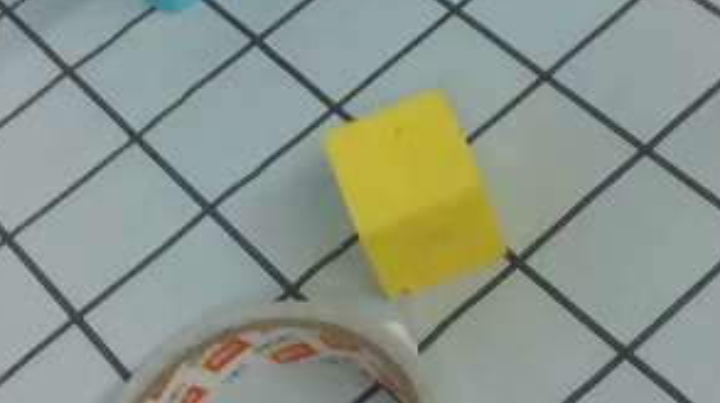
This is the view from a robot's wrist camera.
wondering how long the yellow cube is
A: 0.046 m B: 0.082 m
A
how far away is the tape roll near (210,357) from the yellow cube near (406,168)
A: 0.070 m B: 0.034 m
A
how far away is the yellow cube from the camera in this shot
A: 0.375 m B: 0.801 m
A
What's the minimum gripper opening that fits around the yellow cube?
A: 0.070 m B: 0.150 m C: 0.033 m D: 0.015 m
C
